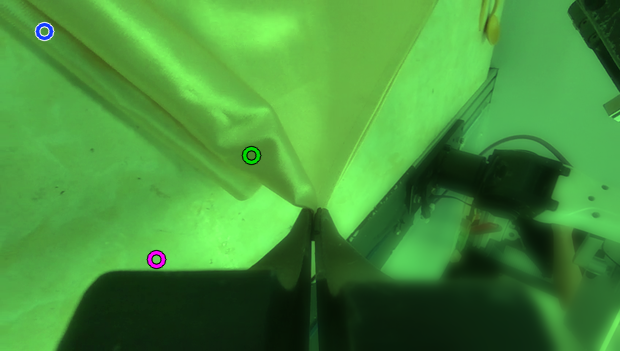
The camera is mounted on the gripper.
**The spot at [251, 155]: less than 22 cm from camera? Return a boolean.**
True

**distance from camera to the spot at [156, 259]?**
Roughly 15.5 cm

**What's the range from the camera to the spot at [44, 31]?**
Roughly 9.6 cm

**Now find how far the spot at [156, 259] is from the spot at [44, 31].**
Roughly 10.5 cm

